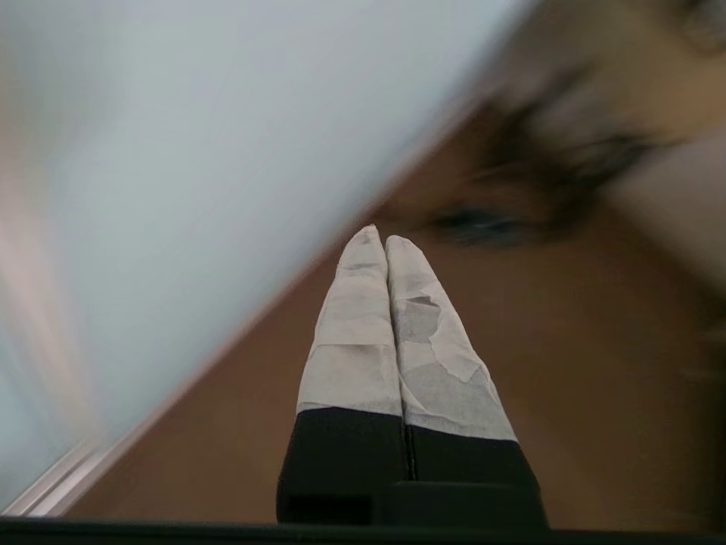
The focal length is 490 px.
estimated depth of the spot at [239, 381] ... 38.5 inches
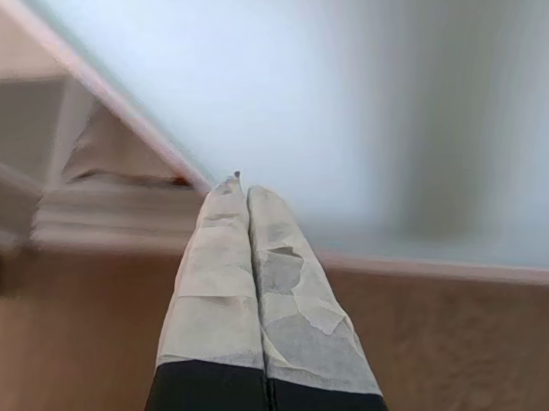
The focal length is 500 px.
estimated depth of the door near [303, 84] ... 14.3 inches
